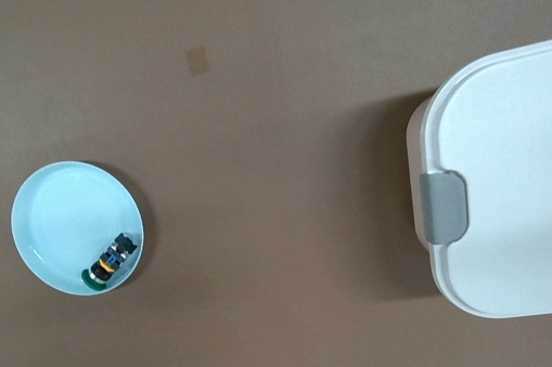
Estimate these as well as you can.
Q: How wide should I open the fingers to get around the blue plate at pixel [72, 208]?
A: 0.185 meters.
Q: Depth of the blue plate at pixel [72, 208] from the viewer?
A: 0.570 meters.
